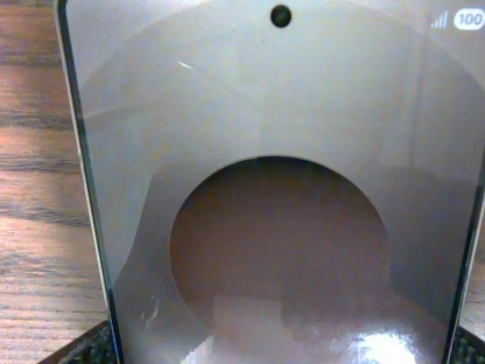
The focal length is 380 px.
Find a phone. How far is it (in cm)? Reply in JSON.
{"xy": [287, 120], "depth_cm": 7.0}
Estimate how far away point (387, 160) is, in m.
0.072
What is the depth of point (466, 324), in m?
0.093
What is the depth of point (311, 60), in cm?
6.6
